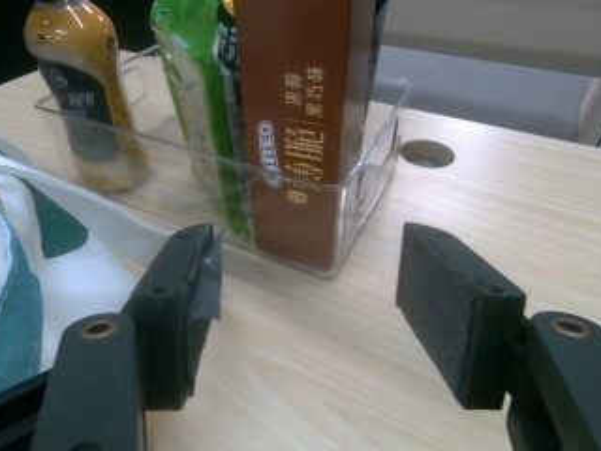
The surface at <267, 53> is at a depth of 0.19 meters.
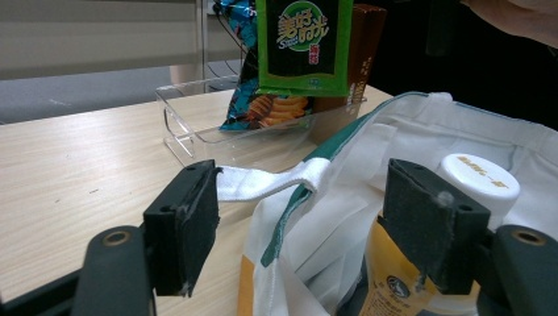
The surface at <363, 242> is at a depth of 0.29 meters.
